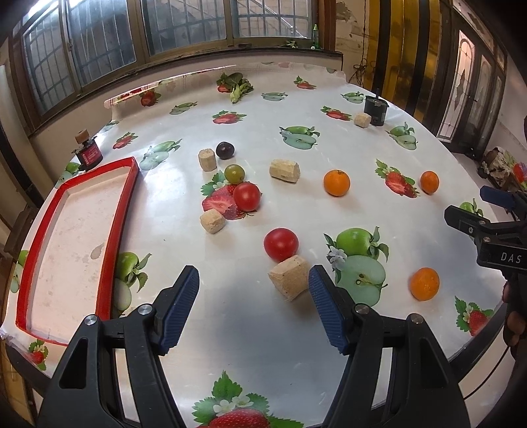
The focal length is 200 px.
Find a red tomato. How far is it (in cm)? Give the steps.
Pixel: (280, 243)
Edges: (265, 251), (295, 236)
Apparent span = sqrt((295 - 265)**2 + (251 - 236)**2) = 34 px
True span ~ 3.1 cm
Distance from the camera = focal length * true span / apparent span = 200 * 3.1 / 34 = 18.2 cm
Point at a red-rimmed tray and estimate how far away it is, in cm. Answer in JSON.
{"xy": [86, 210], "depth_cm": 25.8}
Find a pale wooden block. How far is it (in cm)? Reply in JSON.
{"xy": [288, 275], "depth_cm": 15.8}
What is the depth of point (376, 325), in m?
0.060
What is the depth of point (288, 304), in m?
0.167
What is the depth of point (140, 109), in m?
0.542
